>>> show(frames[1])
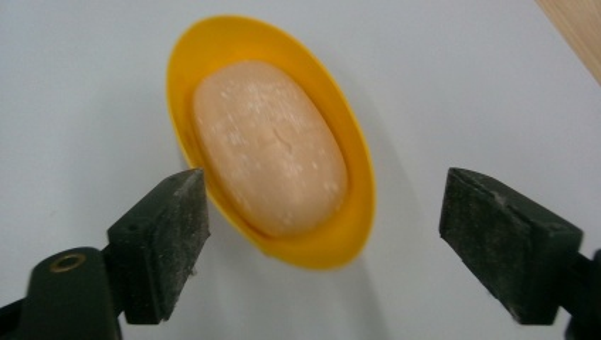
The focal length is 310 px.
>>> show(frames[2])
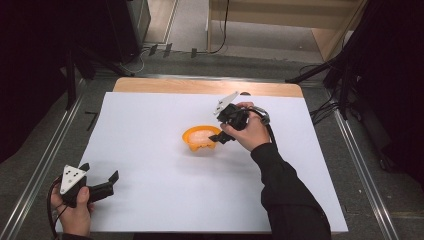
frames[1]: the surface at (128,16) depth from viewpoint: 21.7 cm
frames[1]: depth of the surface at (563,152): 18.8 cm
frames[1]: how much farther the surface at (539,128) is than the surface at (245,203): 5.4 cm
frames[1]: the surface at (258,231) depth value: 14.3 cm
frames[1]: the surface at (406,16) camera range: 22.1 cm
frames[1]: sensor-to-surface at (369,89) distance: 20.0 cm
